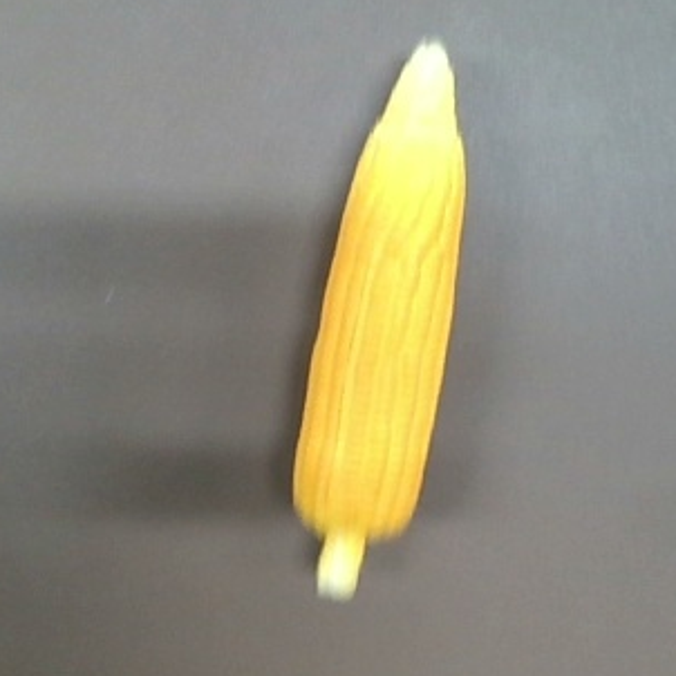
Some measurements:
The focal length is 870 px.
What's the camera's distance to the corn located at 379,348? Report lengths in cm.
=> roughly 31 cm
Could a parallel gripper set to 7 cm close around the corn located at 379,348?
=> yes
From the image, estimate how long the corn located at 379,348 really is. Report lengths in cm.
=> roughly 21 cm
